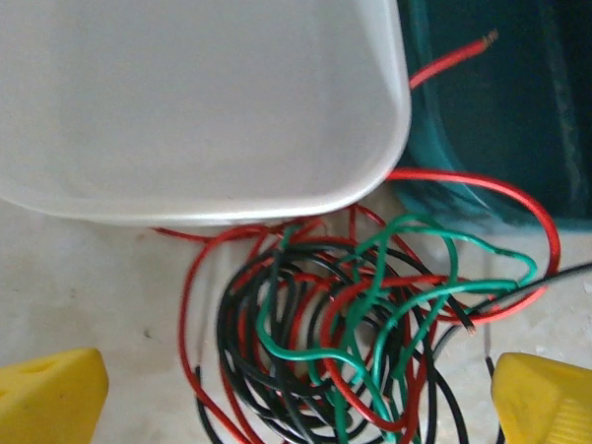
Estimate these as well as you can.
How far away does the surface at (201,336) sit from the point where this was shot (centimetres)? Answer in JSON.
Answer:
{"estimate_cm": 17.5}
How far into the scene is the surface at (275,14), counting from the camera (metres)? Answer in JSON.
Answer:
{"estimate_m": 0.222}
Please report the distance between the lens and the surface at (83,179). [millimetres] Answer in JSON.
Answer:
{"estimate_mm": 176}
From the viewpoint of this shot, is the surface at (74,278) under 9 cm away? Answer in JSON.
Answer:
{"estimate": false}
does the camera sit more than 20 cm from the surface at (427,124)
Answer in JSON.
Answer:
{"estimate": false}
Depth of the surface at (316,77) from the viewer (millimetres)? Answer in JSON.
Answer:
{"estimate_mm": 219}
